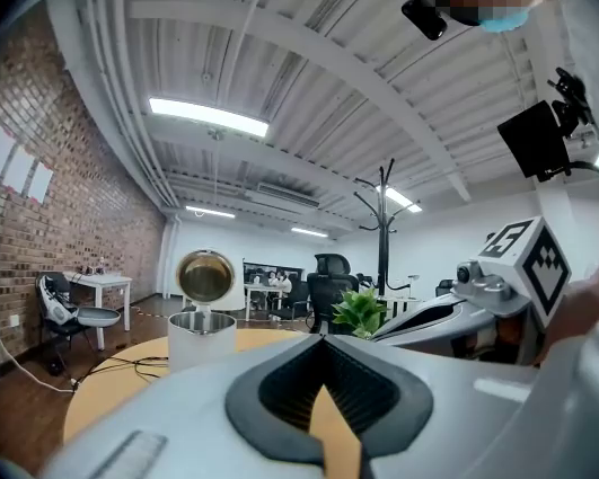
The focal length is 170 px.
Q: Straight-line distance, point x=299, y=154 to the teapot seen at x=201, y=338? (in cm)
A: 299.2 cm
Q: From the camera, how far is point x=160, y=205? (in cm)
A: 379.8 cm
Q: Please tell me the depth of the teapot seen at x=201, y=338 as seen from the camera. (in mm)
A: 241 mm
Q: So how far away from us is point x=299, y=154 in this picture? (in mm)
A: 2759 mm
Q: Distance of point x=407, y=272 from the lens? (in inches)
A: 133.7 in
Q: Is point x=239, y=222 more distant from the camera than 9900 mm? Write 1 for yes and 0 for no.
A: 0
